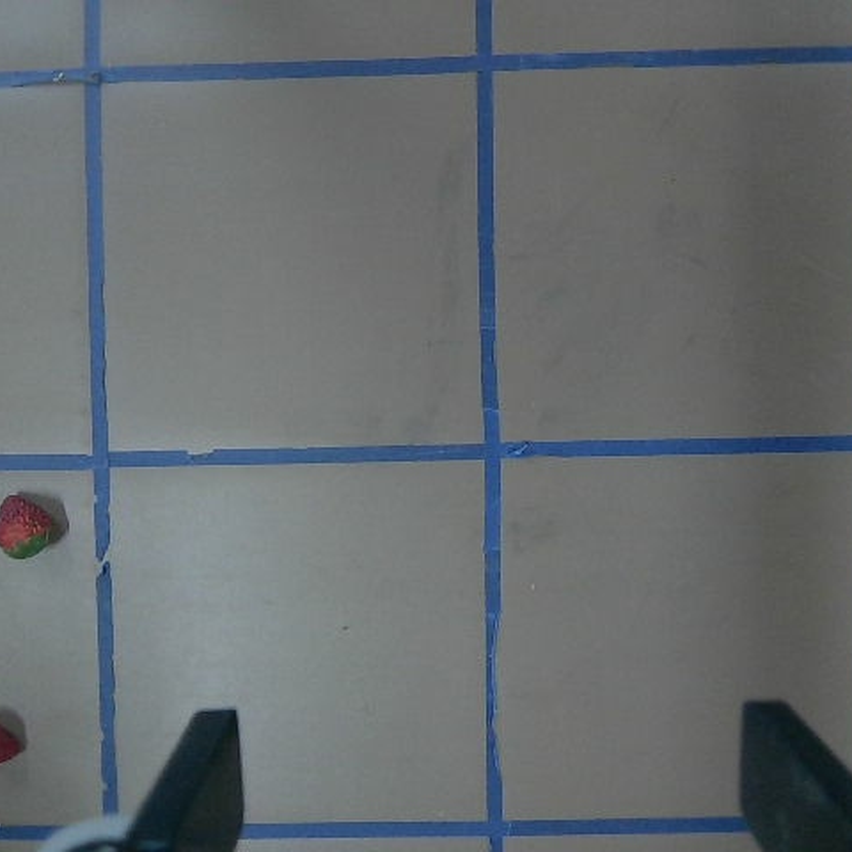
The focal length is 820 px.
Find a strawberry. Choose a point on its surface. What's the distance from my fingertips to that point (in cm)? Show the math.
Where the fingertips would meet: pixel (485, 725), depth ≈ 16.0 cm
Strawberry: pixel (23, 528), depth ≈ 48.7 cm
Forward = object depth − fingertip depth = 48.7 − 16.0 = 32.7 cm
Right of the fingertips ≈ -24.8 cm
Down from the fingertips ≈ 0.1 cm
Distance = √(forward² + right² + down²) = √(32.7² + (-24.8)² + 0.1²) = 41.0 cm
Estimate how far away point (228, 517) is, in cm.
51.3
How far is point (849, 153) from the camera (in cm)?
50.0
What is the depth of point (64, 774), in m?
0.52
